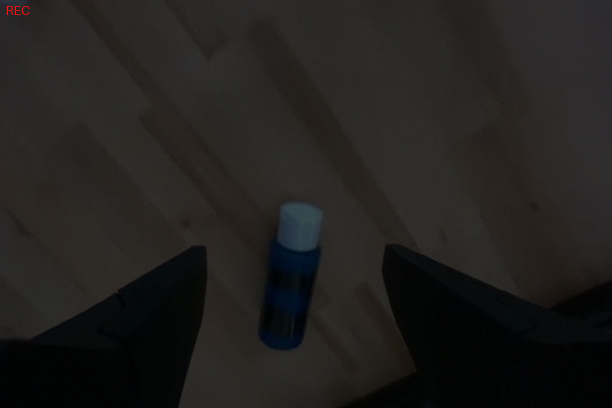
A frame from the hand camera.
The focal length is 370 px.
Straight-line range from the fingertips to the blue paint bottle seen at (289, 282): 0.13 metres.
